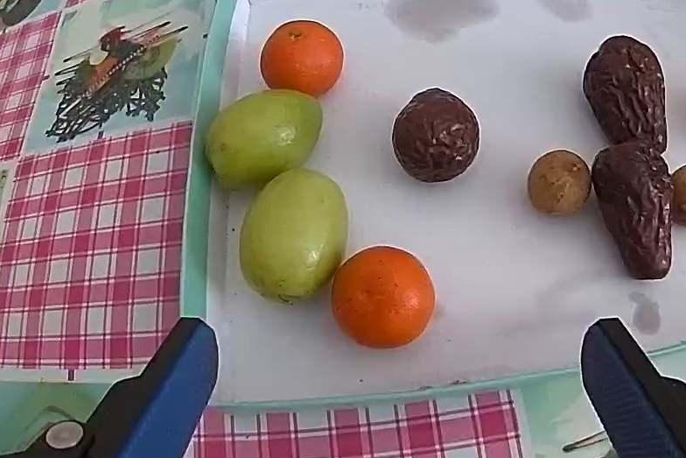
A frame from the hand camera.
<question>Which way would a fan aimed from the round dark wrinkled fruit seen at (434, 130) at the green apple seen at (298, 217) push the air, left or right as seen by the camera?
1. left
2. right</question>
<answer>1. left</answer>
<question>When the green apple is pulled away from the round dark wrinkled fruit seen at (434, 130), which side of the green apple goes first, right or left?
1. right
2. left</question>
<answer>2. left</answer>
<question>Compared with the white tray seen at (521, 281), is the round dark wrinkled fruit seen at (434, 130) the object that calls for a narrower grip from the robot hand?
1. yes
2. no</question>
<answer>1. yes</answer>
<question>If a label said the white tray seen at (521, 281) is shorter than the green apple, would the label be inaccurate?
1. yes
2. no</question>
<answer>1. yes</answer>
